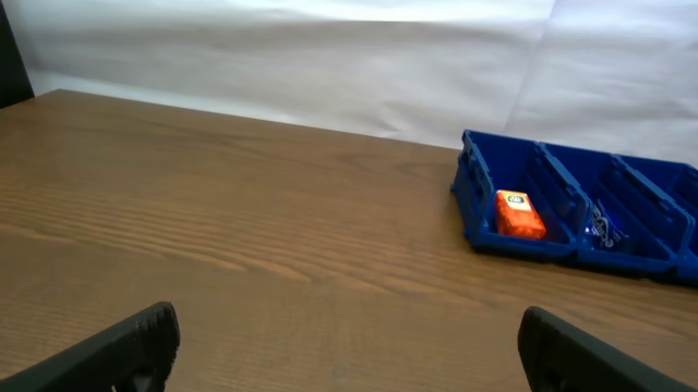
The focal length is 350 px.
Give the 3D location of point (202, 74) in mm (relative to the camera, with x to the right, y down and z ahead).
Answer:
(-228, -201, 577)

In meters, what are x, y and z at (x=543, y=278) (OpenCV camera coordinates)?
(0.209, 0.084, 0.363)

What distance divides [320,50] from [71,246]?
0.405 meters

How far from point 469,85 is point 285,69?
0.286 m

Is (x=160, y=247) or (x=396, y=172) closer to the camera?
(x=160, y=247)

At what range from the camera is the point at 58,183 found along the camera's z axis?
0.401m

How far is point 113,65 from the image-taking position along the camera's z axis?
591 mm

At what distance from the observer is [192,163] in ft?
1.538

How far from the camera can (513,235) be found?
368 mm

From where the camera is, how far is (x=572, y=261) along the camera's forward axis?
36.9 centimetres

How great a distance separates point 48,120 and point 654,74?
0.894m

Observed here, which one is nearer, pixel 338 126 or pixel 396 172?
pixel 396 172

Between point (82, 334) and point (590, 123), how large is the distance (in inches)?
26.97

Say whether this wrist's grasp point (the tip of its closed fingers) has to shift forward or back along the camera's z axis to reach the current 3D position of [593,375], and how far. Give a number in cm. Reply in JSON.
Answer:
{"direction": "back", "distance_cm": 3.2}

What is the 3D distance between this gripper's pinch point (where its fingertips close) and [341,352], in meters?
0.190

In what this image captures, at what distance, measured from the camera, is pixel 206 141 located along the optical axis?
527 millimetres

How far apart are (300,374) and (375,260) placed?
138 millimetres

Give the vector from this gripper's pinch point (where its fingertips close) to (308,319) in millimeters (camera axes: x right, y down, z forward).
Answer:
(-27, 65, 193)

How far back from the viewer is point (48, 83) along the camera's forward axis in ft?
2.050

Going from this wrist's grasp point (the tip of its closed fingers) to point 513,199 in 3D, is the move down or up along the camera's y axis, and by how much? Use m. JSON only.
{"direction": "up", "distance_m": 0.033}

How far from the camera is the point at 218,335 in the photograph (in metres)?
0.267

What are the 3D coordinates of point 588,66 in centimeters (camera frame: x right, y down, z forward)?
(35.8, -18.8, 50.6)

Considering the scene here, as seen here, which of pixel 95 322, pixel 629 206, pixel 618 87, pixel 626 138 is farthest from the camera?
pixel 626 138

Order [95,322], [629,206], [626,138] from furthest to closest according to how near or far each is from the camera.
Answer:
[626,138]
[629,206]
[95,322]

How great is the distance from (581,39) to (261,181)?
48.3 cm

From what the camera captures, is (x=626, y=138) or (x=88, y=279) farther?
(x=626, y=138)

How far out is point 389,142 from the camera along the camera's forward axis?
600 mm
